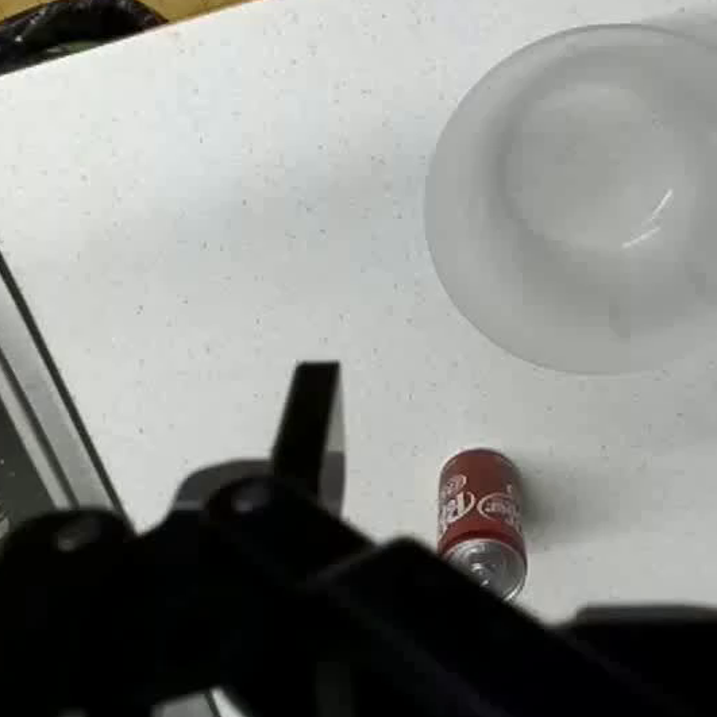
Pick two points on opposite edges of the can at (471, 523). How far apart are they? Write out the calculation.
Actual span ≈ 5.3 cm
Opposite edges: (438, 523), (521, 523)
Span in the image = 521 - 438 = 83 px
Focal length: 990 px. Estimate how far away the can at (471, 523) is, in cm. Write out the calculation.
Depth = focal length · actual span / span in the image = 990 · 5.3 / 83 = 63.2 cm
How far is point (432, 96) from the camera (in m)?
0.600
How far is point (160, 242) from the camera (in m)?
0.640
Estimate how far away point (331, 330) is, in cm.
66.2
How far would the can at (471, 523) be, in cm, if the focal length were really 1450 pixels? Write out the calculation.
Depth = focal length · actual span / span in the image = 1450 · 5.3 / 83 = 92.6 cm
